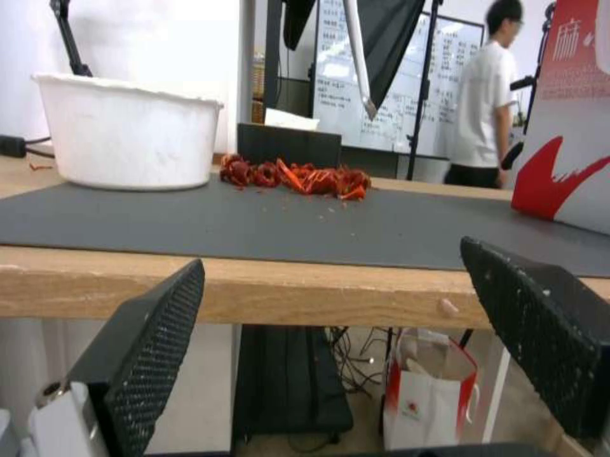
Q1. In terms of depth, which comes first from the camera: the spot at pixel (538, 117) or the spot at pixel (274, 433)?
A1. The spot at pixel (538, 117)

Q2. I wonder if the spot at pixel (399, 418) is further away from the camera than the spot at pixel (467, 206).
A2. Yes

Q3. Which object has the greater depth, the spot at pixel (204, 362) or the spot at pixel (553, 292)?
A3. The spot at pixel (204, 362)

